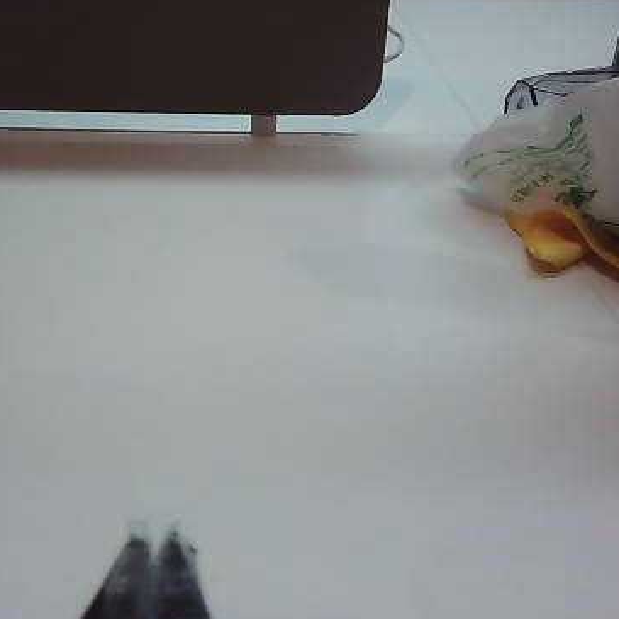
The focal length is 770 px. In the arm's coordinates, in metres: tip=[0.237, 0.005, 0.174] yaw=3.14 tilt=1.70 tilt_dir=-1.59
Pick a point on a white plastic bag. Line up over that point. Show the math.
White plastic bag: pixel (560, 165)
Where the gripper would land: below the picture
Error right in the picture ≈ 0.203 m
Error up in the picture ≈ 0.380 m
Picture right, in the arm's axes = (cos(yaw), sin(yaw)) = (cos(3.14), sin(3.14)) = (-1.000, 0.002)
Picture up, in the arm's axes = (-sin(yaw), cos(yaw)) = (-0.002, -1.000)
Move = error right · picture right + error up · picture up = 0.203 · (-1.000, 0.002) + 0.380 · (-0.002, -1.000) = (-0.204, -0.380) m
Goal = tip + move = (0.237, 0.005) + (-0.204, -0.380) = (0.033, -0.375) m
Length of the move = √((-0.204)² + (-0.380)²) = 0.431 m
Lined up before the move (within 0.02 m)? 0.431 ≥ 0.02, so no
